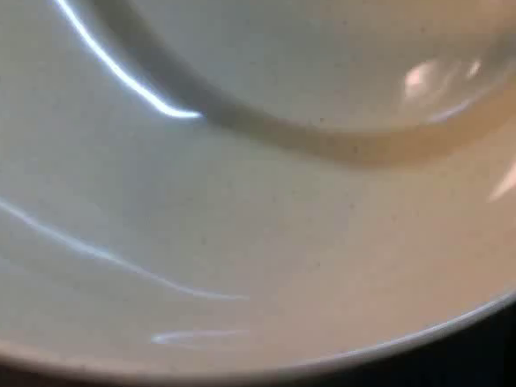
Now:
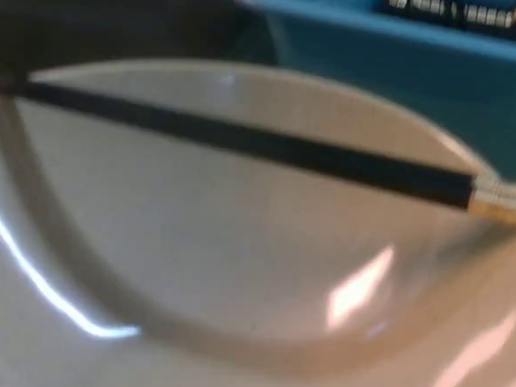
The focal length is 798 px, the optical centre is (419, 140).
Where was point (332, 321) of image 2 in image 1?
[402, 113]
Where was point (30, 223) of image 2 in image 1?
[91, 5]
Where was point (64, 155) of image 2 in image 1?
out of view
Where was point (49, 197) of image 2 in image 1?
out of view
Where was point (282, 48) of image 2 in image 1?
out of view
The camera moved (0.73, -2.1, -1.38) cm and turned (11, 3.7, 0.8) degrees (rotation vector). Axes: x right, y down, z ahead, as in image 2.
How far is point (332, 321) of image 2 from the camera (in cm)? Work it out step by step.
In image 1: (402, 113)
Lens distortion: small
Corrected for the turn = (402, 113) rotated by (-11, -3.7, -0.8) degrees = (350, 268)
Parallax in y = 268 - 321 = -53 px
Pixels from centre = 268 - 140 = 128 px
Depth = (focal length * move down - pixels from centre * move ahead) / parallax = (798 * (-2.1) - 128 * (-1.38)) / (-53) = (-1675.8 - (-176.64)) / (-53) = -1499.16 / (-53) = 28.3 cm
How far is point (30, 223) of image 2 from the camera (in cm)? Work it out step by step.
In image 1: (91, 5)
Lens distortion: small
Corrected for the turn = (91, 5) rotated by (-11, -3.7, -0.8) degrees = (33, 163)
Parallax in y = 163 - 223 = -60 px
Pixels from centre = 163 - 140 = 23 px
Depth = (focal length * move down - pixels from centre * move ahead) / parallax = (798 * (-2.1) - 23 * (-1.38)) / (-60) = (-1675.8 - (-31.74)) / (-60) = -1644.06 / (-60) = 27.4 cm
